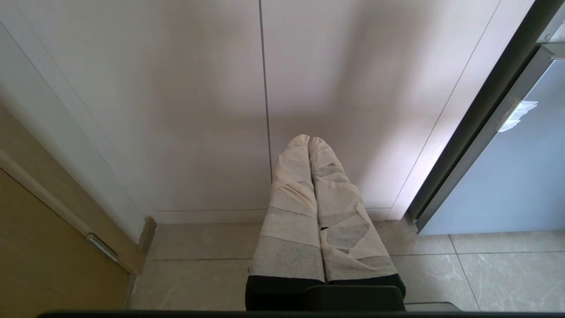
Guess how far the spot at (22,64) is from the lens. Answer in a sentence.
The depth is 58.0 cm.

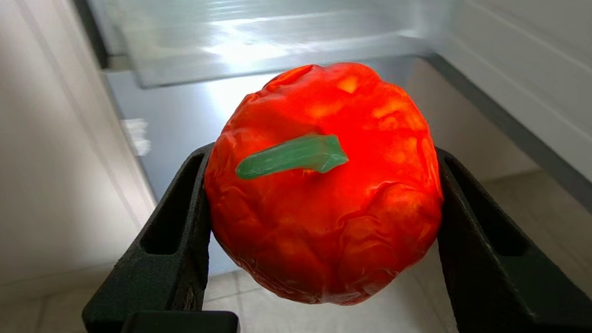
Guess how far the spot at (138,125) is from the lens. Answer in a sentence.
The depth is 65.1 cm.

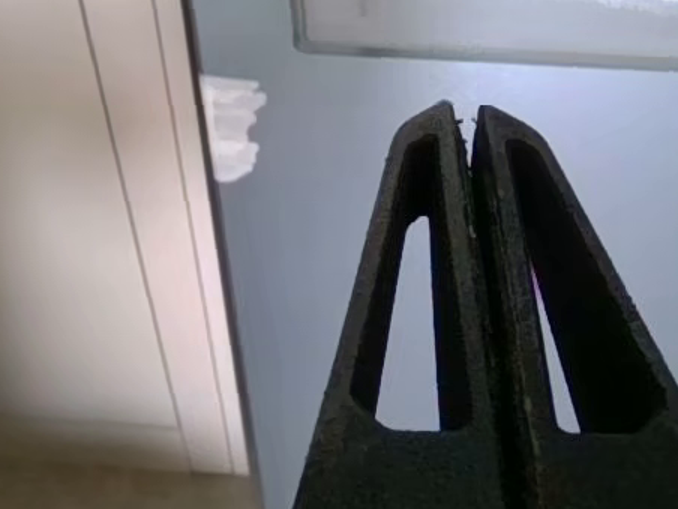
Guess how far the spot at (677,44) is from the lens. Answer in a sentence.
The depth is 35.6 cm.

